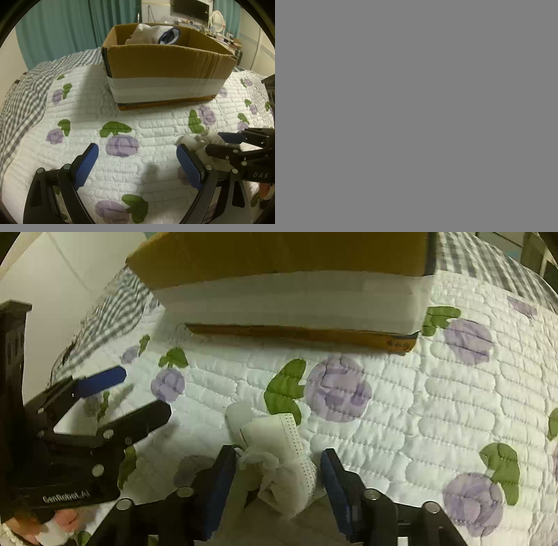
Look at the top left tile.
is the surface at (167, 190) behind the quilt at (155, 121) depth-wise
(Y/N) N
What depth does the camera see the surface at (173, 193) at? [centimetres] 10.4
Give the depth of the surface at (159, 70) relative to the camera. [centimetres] 11.2
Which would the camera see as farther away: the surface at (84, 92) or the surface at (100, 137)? surface at (84, 92)
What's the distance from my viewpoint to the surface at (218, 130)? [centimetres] 15.5
